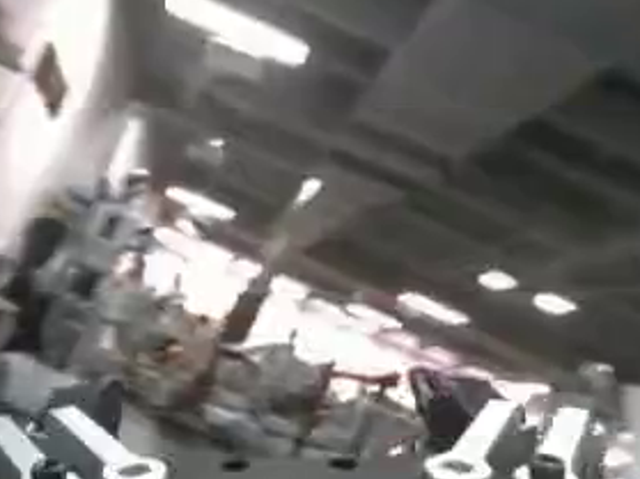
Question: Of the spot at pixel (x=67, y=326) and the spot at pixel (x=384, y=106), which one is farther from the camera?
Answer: the spot at pixel (x=384, y=106)

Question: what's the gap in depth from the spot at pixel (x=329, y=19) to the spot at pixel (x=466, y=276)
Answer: ~363 centimeters

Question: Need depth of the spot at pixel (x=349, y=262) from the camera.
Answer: ~891 centimeters

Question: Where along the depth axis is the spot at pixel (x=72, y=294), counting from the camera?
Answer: ~443 centimeters

